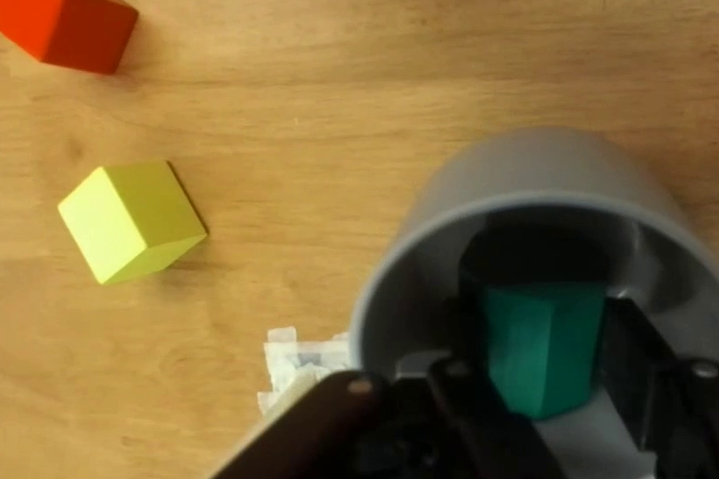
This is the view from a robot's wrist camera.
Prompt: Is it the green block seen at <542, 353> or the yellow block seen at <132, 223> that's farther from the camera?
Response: the yellow block

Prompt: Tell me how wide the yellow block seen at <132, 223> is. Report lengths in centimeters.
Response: 4.2 cm

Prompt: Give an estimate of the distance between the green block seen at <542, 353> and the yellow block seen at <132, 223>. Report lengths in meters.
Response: 0.152 m

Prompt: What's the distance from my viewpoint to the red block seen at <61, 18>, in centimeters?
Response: 22.5 cm

